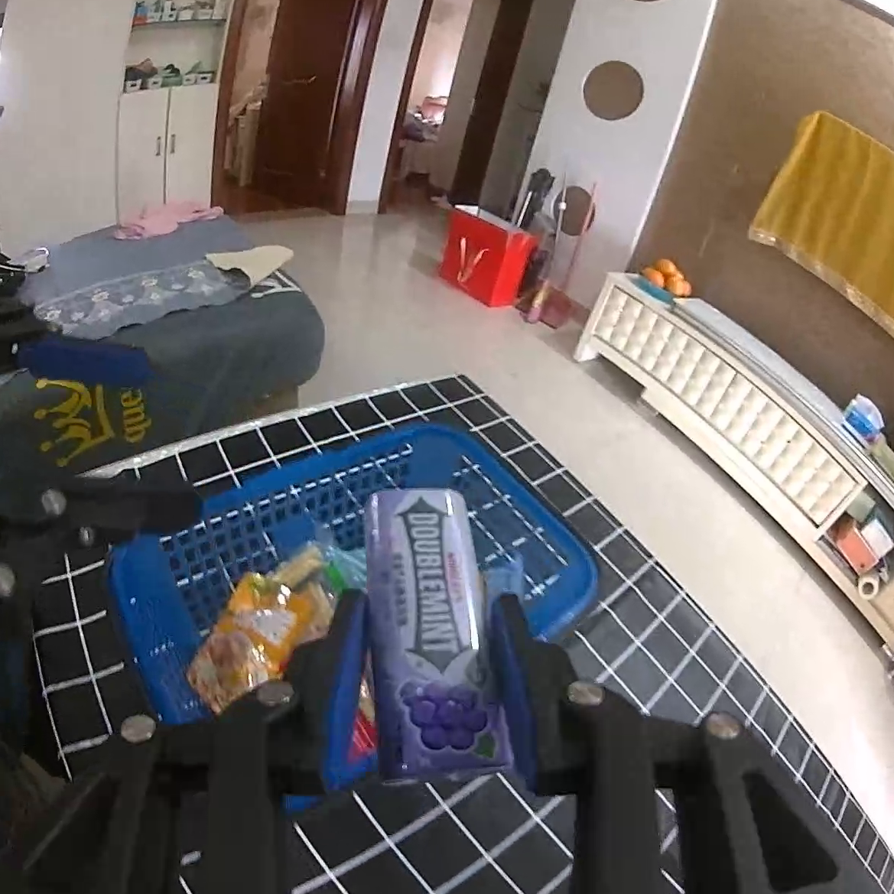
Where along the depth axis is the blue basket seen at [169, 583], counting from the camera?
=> about 25.7 centimeters
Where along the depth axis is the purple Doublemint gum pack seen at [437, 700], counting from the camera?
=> about 9.6 centimeters
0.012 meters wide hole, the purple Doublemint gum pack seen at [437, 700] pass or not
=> no
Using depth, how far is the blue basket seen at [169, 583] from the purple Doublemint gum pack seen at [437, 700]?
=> about 23.0 centimeters
